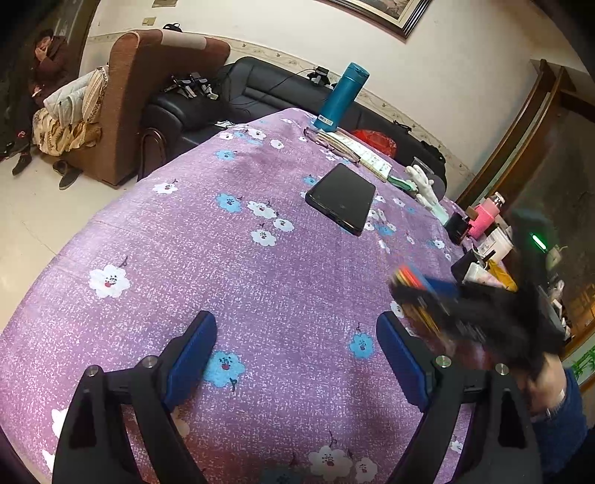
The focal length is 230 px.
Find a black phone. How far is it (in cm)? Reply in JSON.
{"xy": [341, 195], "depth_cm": 28.8}
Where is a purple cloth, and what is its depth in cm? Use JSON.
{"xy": [219, 232], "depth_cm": 15.9}
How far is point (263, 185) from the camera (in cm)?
23.3
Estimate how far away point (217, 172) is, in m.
0.208
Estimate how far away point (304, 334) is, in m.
0.138
